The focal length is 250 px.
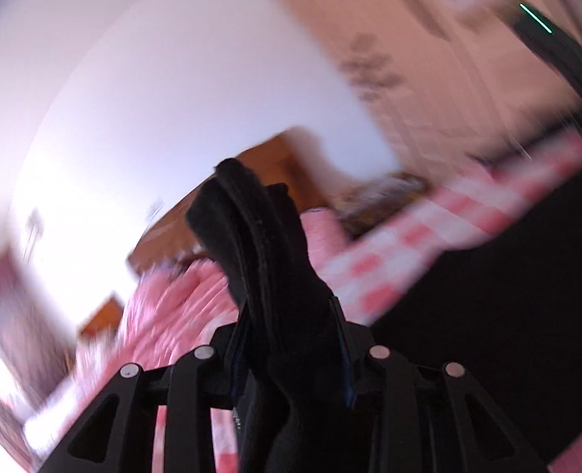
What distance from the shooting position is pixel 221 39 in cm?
154.5

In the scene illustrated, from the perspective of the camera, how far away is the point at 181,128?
1804 millimetres

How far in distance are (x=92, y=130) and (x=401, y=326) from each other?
2.82 meters

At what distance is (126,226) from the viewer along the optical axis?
82.17 inches

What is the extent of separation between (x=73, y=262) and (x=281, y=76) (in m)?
3.06

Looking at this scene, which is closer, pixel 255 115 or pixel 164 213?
pixel 255 115

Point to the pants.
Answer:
(262, 226)

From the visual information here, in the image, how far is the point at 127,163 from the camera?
1912 millimetres

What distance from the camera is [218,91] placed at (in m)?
1.70

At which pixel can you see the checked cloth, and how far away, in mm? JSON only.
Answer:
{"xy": [398, 251], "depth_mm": 410}

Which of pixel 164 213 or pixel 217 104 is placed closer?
pixel 217 104

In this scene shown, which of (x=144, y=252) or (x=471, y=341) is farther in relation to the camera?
(x=144, y=252)

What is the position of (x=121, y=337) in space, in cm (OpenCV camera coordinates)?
(-116.8, 68.3, 138.7)

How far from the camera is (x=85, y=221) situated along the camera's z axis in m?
2.12

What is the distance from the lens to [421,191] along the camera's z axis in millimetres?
1423

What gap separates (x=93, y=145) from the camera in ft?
6.06

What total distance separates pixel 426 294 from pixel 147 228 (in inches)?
91.51

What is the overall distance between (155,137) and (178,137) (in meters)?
0.23

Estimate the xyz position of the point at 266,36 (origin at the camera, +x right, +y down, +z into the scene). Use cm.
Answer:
(-18.9, -153.9, 153.5)
